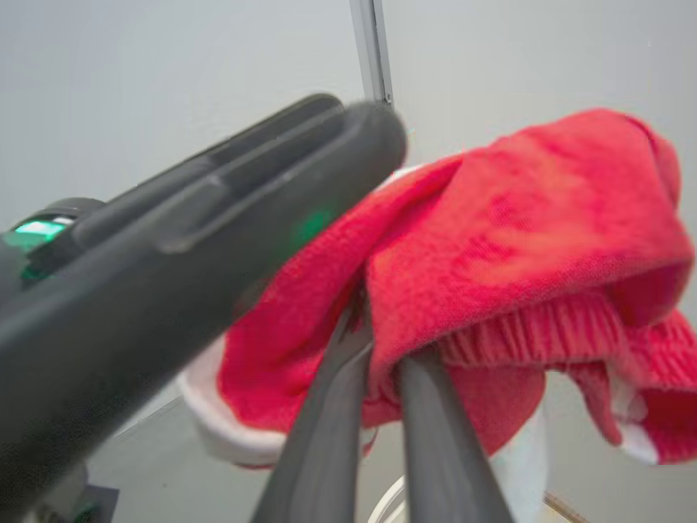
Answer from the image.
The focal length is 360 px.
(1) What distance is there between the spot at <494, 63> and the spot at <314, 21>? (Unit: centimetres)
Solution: roughly 35.7 centimetres
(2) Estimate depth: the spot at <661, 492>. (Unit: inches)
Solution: roughly 18.9 inches
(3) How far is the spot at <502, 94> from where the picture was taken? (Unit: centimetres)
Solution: roughly 67.1 centimetres
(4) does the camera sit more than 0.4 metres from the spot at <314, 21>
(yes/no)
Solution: yes
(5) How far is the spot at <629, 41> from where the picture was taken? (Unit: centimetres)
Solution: roughly 49.3 centimetres
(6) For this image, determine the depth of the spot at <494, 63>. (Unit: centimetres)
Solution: roughly 65.5 centimetres
